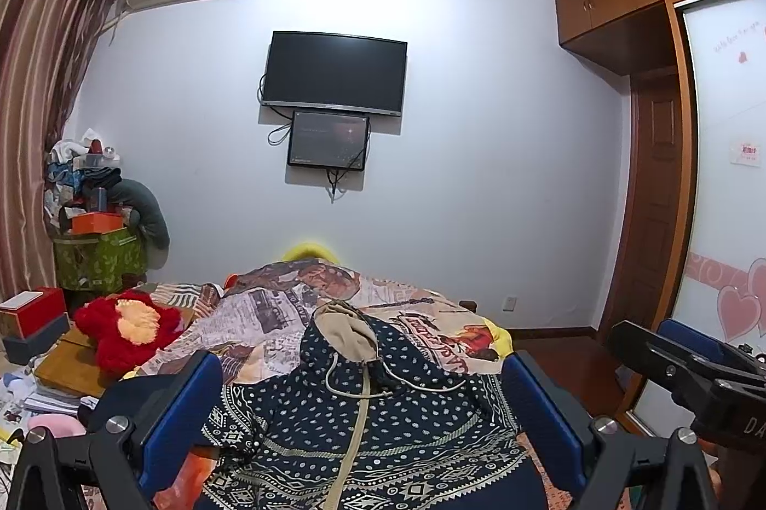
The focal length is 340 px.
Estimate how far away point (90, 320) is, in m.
0.576
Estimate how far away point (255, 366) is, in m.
0.647
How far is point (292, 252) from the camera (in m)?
1.846
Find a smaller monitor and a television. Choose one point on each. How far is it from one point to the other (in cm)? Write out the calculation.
Smaller monitor: pixel (327, 137), depth ~ 165.3 cm
Television: pixel (334, 73), depth ~ 158.7 cm
Offset across the image ~ 36.0 cm
Depth offset = 165.3 - 158.7 = 6.6 cm
Total distance = sqrt(offset across the image**2 + depth offset**2) = sqrt(36.0**2 + 6.6**2) = 36.6 cm
